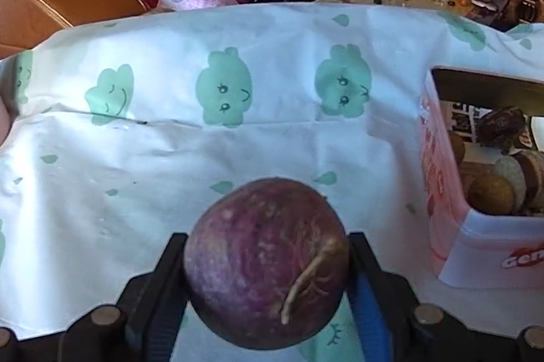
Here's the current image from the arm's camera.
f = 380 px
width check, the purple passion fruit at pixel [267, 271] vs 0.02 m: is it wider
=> Yep.
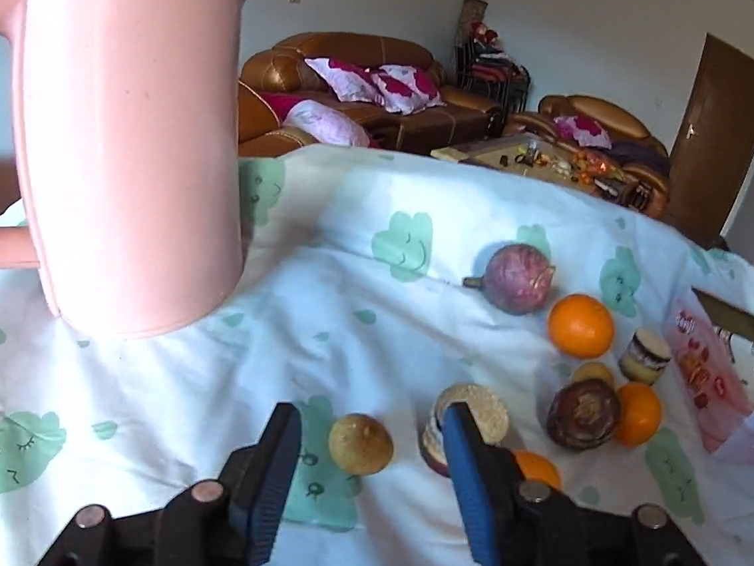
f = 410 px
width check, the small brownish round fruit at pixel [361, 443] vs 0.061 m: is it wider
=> Nope.
